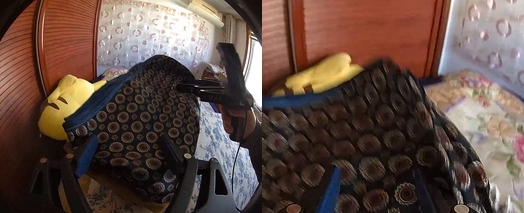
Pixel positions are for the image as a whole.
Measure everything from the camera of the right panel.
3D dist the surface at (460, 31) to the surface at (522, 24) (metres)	0.6
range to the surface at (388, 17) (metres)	0.8
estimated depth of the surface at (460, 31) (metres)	1.8
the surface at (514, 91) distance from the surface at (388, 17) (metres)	1.3
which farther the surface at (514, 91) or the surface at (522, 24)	surface at (514, 91)
